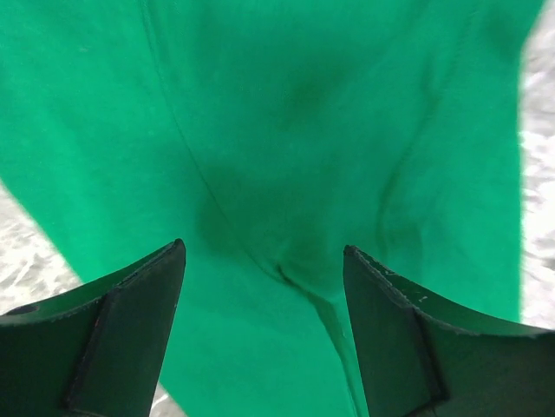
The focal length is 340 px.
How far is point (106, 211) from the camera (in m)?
0.170
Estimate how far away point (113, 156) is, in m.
0.158
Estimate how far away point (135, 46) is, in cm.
13.7
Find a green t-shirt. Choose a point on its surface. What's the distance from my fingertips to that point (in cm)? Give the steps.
Where the fingertips would meet: at (262, 251), depth ≈ 14.9 cm
Green t-shirt: at (272, 134), depth ≈ 15.8 cm
Ahead = object depth - fingertip depth = 15.8 - 14.9 = 0.9 cm
Right of the fingertips ≈ 0.4 cm
Down from the fingertips ≈ -5.3 cm
Total distance = sqrt(ahead^2 + right^2 + down^2) = sqrt(0.9^2 + 0.4^2 + (-5.3)^2) = 5.4 cm
